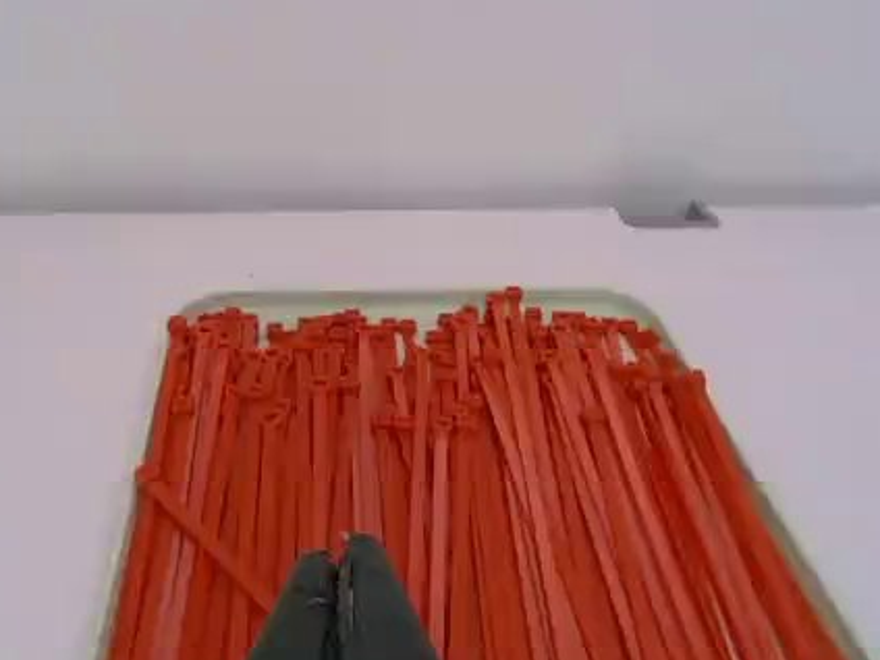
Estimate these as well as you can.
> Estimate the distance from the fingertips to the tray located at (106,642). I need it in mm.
About 223 mm.
